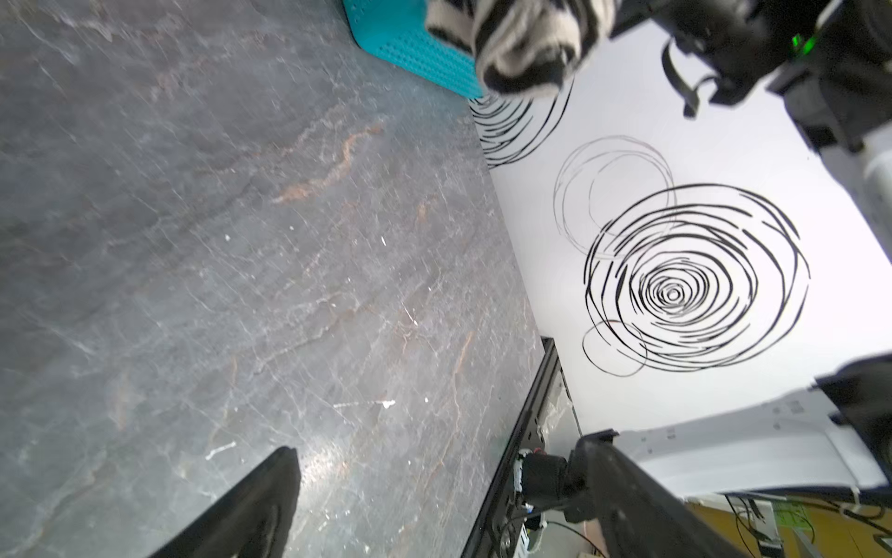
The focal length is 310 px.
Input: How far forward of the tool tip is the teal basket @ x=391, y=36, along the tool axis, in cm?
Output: 32.5 centimeters
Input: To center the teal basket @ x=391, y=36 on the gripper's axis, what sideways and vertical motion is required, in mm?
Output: 52 millimeters left / 153 millimeters up
